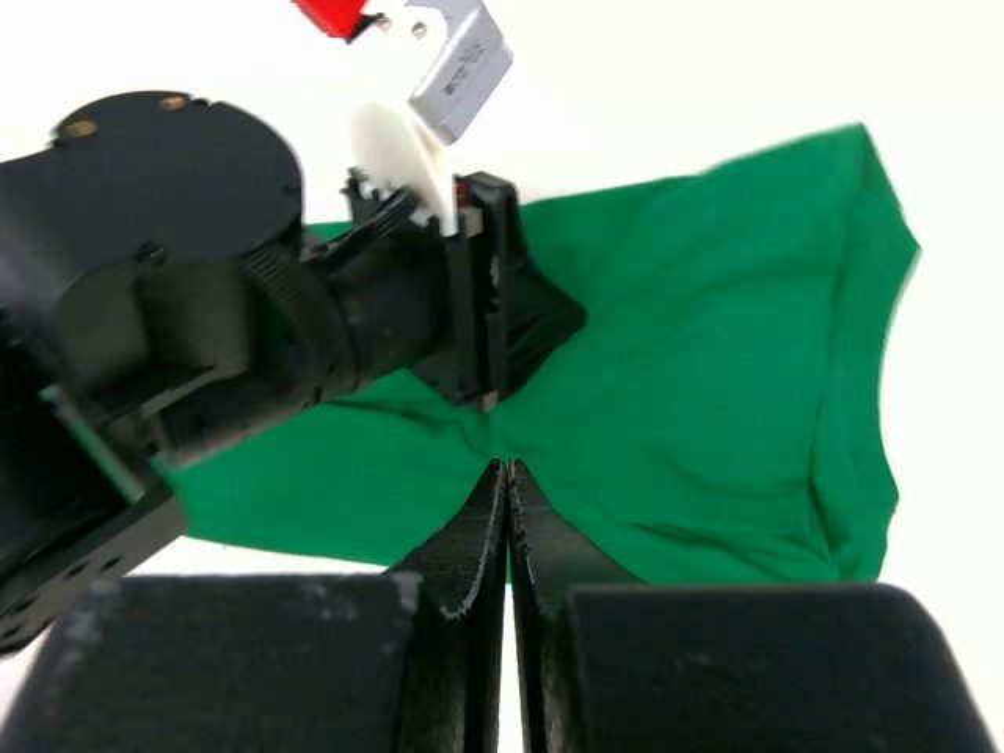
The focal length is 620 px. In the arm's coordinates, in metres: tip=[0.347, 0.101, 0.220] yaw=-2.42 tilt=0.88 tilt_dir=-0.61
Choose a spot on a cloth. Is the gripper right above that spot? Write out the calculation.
Cloth: pixel (698, 432)
Going straight down, the gripper lands at: (611, 408)
Error right in the image ~ 0.047 m
Error up in the image ~ -0.012 m
Image right, in the arm's axes = (cos(yaw), sin(yaw)) = (cos(-2.42), sin(-2.42)) = (-0.751, -0.661)
Image up, in the arm's axes = (-sin(yaw), cos(yaw)) = (0.661, -0.751)
Move = error right * image right + error up * image up = 0.047 * (-0.751, -0.661) + (-0.012) * (0.661, -0.751) = (-0.043, -0.022) m
New position = tip + move = (0.347, 0.101) + (-0.043, -0.022) = (0.304, 0.079) m
Length of the move = sqrt((-0.043)**2 + (-0.022)**2) = 0.048 m
Lined up (within 0.02 m)? 0.048 >= 0.02, so no
